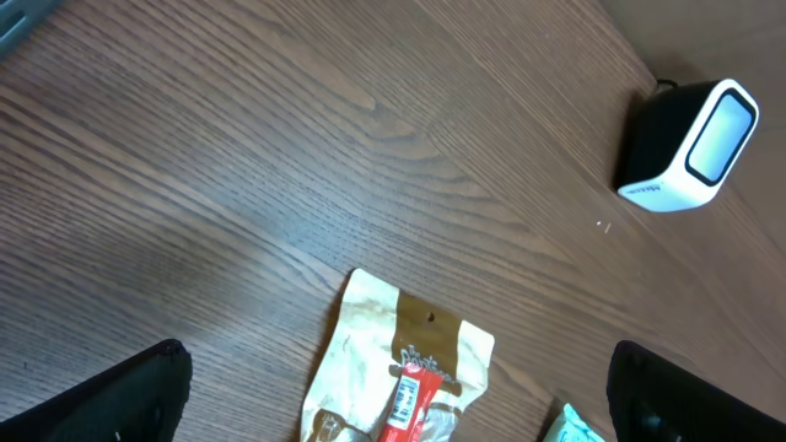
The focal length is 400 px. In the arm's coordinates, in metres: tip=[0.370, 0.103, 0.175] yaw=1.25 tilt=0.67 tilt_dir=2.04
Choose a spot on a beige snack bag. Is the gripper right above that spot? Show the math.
Beige snack bag: pixel (394, 332)
Spot straight below the gripper: (254, 272)
Gap right in the image ≈ 0.093 m
Gap up in the image ≈ -0.046 m
Image right, in the arm's axes = (cos(yaw), sin(yaw)) = (cos(1.25), sin(1.25)) = (0.315, 0.949)
Image up, in the arm's axes = (-sin(yaw), cos(yaw)) = (-0.949, 0.315)
Move = gap right × image right + gap up × image up = 0.093 × (0.315, 0.949) + (-0.046) × (-0.949, 0.315) = (0.073, 0.074) m
New position = tip + move = (0.370, 0.103) + (0.073, 0.074) = (0.443, 0.177) m
Length of the move = √(0.073² + 0.074²) = 0.104 m
Lined up (within 0.02 m)? 0.104 ≥ 0.02, so no
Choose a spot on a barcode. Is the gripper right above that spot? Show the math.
Barcode: pixel (402, 411)
Spot straight below the gripper: (254, 272)
Gap right in the image ≈ 0.091 m
Gap up in the image ≈ -0.096 m
Image right, in the arm's axes = (cos(yaw), sin(yaw)) = (cos(1.25), sin(1.25)) = (0.315, 0.949)
Image up, in the arm's axes = (-sin(yaw), cos(yaw)) = (-0.949, 0.315)
Move = gap right × image right + gap up × image up = 0.091 × (0.315, 0.949) + (-0.096) × (-0.949, 0.315) = (0.120, 0.056) m
New position = tip + move = (0.370, 0.103) + (0.120, 0.056) = (0.490, 0.159) m
Length of the move = √(0.120² + 0.056²) = 0.132 m
Lined up (within 0.02 m)? 0.132 ≥ 0.02, so no
